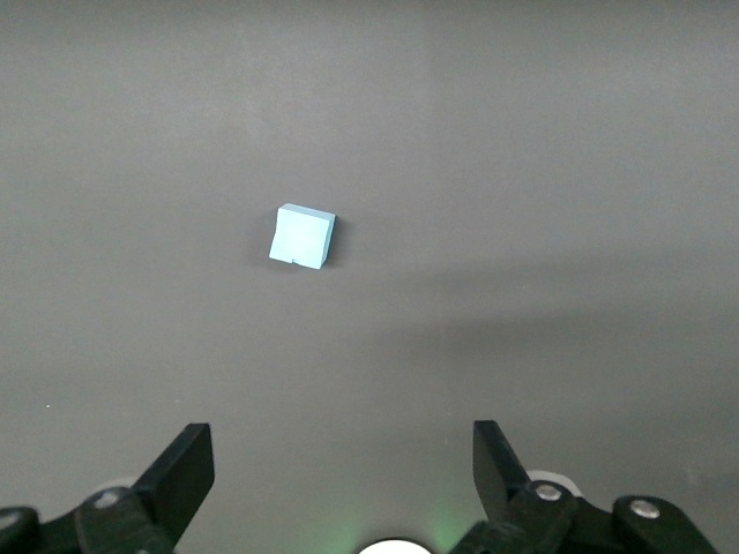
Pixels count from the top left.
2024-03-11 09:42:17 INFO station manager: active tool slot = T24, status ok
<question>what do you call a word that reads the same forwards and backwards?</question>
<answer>it's called a palindrome.</answer>
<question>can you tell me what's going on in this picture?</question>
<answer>a small pale blue block sits on a plain grey surface, with two black gripper fingers and a bright white round shape at the bottom edge.</answer>
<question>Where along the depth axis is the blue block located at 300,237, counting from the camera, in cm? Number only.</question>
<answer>51.9</answer>
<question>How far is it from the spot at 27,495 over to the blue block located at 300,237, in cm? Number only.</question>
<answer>60.1</answer>
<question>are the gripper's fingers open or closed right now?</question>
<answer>wide open</answer>
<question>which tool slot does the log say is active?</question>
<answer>tool slot T24</answer>
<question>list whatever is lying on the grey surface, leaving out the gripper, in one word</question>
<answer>block</answer>
